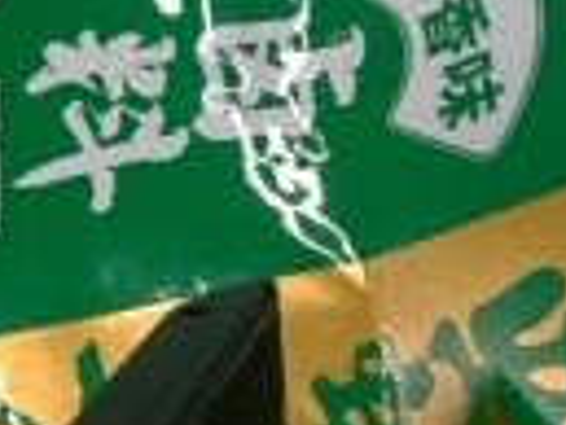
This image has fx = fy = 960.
<question>Give me the range from the camera to the pouch at x=283, y=146. I need it in cm. Roughly is fine. Format: JSON</question>
<answer>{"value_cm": 14}</answer>
<question>Check whether the distance from the camera to the point at x=15, y=124 exceeds 36 centimeters. Format: JSON</question>
<answer>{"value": false}</answer>
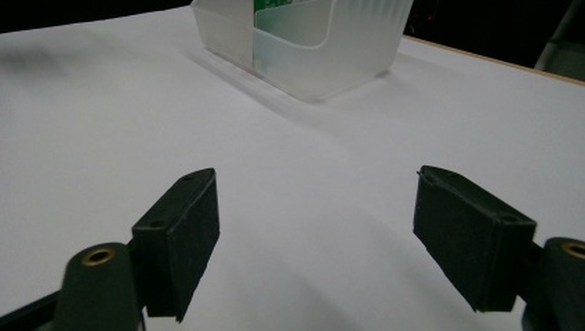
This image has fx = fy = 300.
<question>Give me the range from the camera to the bin at x=324, y=55. I need it in cm. Roughly is fine. Format: JSON</question>
<answer>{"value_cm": 24}</answer>
<question>Check whether the distance from the camera to the point at x=231, y=225 exceeds 20 centimeters. Format: JSON</question>
<answer>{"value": false}</answer>
